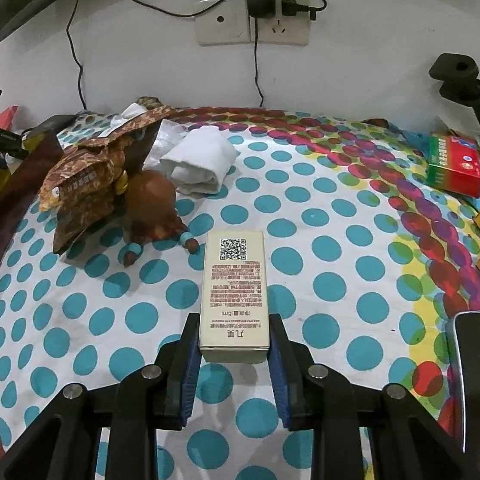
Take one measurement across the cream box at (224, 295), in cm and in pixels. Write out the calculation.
Physical span: about 2.8 cm
Edges: (202, 295), (266, 296)
Span in the image = sqrt((266 - 202)^2 + (296 - 295)^2) = 64 px
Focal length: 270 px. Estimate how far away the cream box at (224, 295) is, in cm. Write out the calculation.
Depth = focal length * physical span / span in the image = 270 * 2.8 / 64 = 11.8 cm
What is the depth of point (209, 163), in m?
0.226
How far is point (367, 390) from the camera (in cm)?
7.1
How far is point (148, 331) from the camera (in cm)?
16.8
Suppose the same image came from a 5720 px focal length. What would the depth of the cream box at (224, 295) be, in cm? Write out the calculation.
Depth = focal length * physical span / span in the image = 5720 * 2.8 / 64 = 250.2 cm
